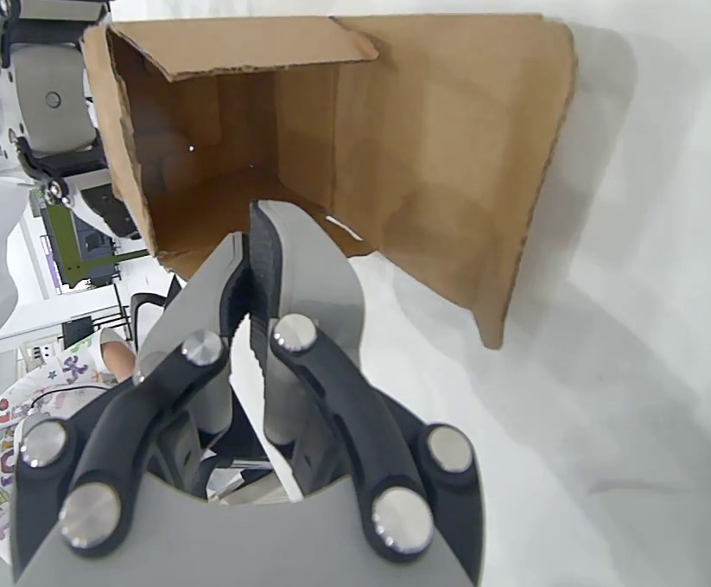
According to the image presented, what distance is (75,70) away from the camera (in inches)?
6.96

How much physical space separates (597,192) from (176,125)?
6.08 inches

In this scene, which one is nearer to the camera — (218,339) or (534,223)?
(218,339)

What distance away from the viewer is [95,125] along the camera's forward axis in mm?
205

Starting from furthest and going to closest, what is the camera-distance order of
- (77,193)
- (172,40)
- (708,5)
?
(77,193)
(172,40)
(708,5)

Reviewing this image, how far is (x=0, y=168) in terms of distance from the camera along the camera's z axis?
25.7 cm

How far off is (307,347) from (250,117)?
0.449 ft

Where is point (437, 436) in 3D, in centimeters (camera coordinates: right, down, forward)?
(1.3, 2.3, 7.7)

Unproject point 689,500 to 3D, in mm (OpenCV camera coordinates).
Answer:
(73, 45, 105)

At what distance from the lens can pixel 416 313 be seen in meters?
0.163

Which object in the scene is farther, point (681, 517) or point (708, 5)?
point (681, 517)

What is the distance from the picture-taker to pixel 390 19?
0.116 metres

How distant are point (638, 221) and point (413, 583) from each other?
0.080 meters

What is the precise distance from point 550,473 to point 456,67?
119 millimetres

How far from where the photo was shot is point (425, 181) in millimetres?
130

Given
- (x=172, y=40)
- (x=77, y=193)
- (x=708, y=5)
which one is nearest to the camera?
(x=708, y=5)

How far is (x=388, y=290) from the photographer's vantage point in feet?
0.566

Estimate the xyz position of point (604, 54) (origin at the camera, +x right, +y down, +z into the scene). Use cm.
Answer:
(5.1, -4.8, 8.4)

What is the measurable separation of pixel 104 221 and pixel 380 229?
0.450 ft

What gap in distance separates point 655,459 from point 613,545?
0.034m

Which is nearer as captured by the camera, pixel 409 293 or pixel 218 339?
pixel 218 339

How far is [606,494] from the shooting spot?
0.123 metres

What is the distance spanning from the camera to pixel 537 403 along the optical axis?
0.132 metres
